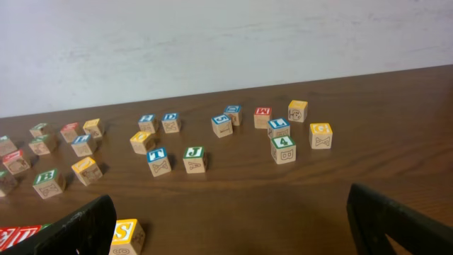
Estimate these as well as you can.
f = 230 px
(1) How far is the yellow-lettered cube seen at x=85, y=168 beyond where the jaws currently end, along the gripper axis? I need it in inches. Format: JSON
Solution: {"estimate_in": 8.9}
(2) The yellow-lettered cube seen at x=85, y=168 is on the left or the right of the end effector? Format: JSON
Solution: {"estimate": "left"}
